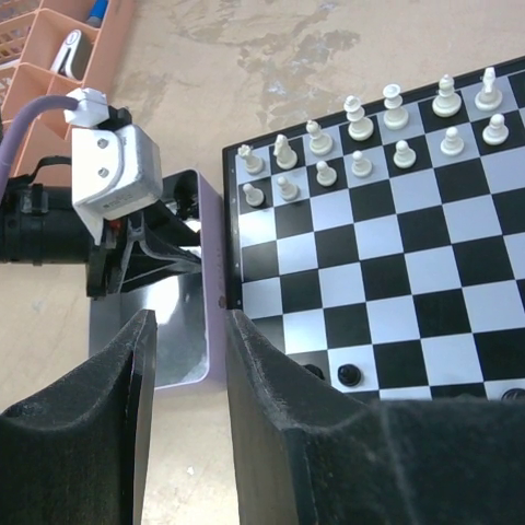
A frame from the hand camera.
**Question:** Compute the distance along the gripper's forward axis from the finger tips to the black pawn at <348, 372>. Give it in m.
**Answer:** About 0.07 meters.

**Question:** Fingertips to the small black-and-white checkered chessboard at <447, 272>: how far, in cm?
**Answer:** About 25 centimeters.

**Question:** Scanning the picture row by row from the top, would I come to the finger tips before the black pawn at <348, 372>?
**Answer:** Yes.

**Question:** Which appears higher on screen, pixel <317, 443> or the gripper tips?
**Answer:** The gripper tips.

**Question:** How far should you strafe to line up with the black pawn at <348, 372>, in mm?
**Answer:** Right 109 millimeters.

